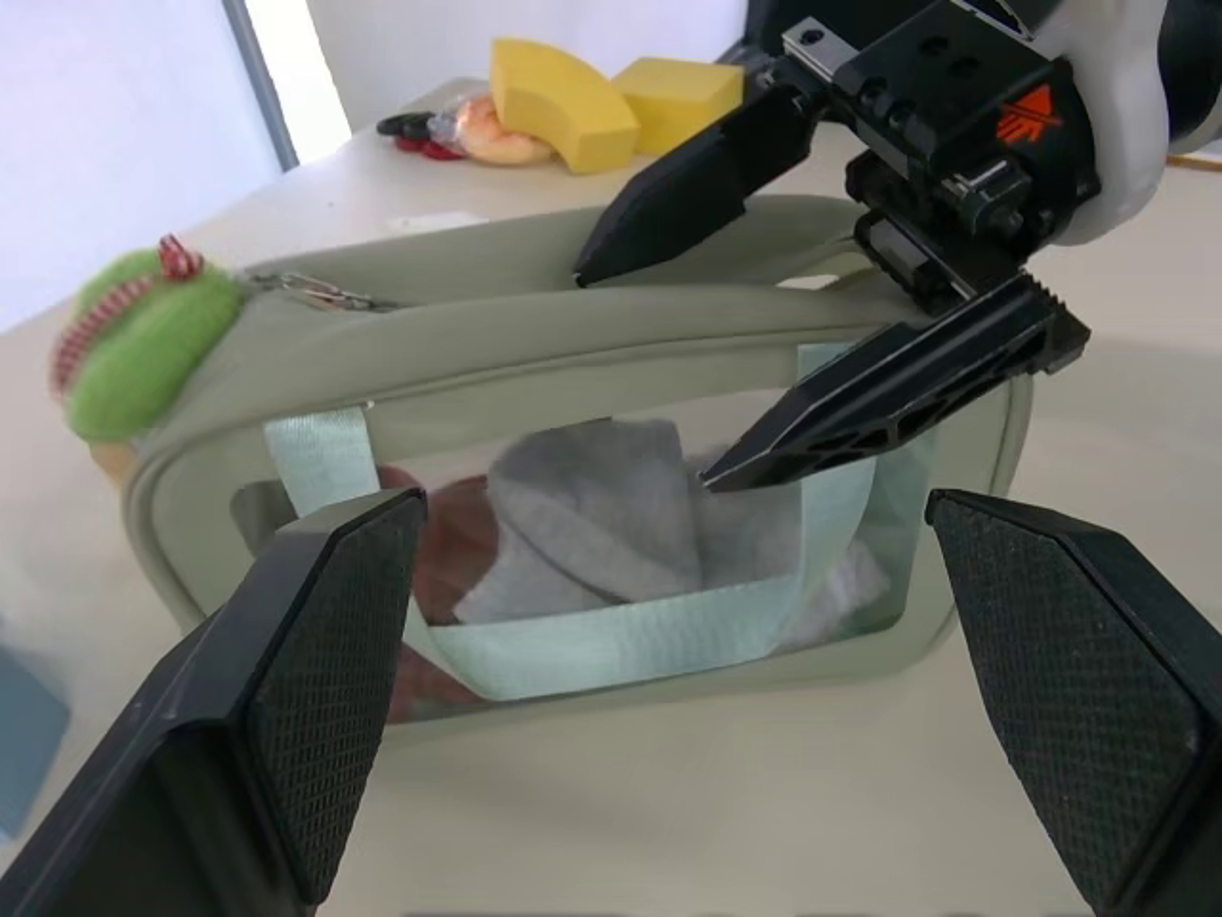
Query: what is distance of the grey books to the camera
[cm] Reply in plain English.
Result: I don't see the grey books anywhere in the frame.
